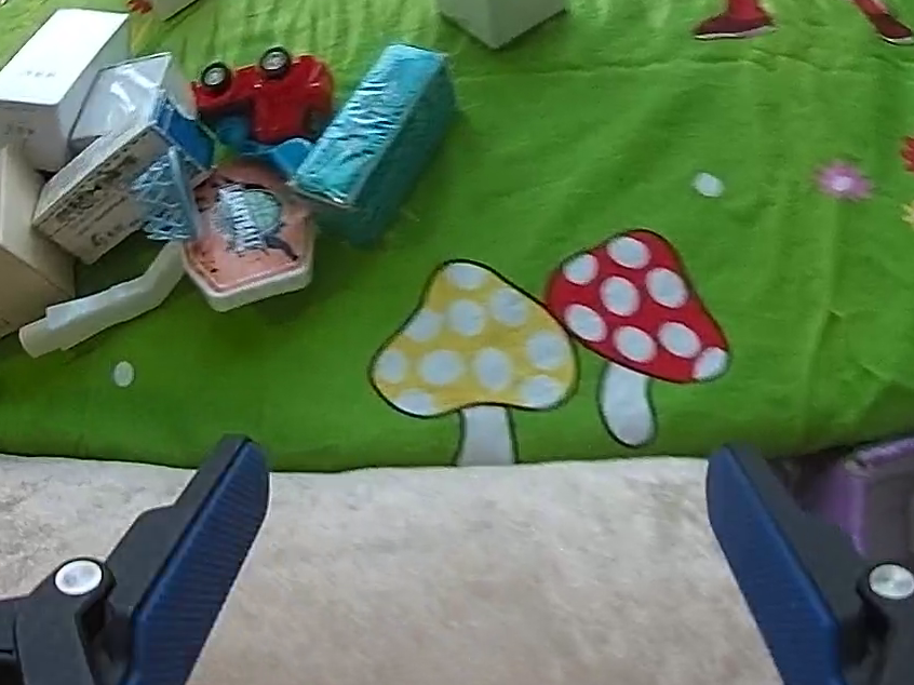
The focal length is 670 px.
(1) Moving the white tube toward the teal packet: is that a move to the left or to the right in this view?
Solution: Right.
(2) Up or down: where is the red toy car in the image relative to the white tube?
Solution: Up.
(3) Is the width of the teal packet small enough for fingers that open to 4 in? Answer yes or no.
Solution: Yes.
(4) Direction check: does moving the red toy car to the white tube mean going left or right in the image?
Solution: Left.
(5) I need the image direction: is the white tube up or down from the teal packet in this shot?
Solution: Down.
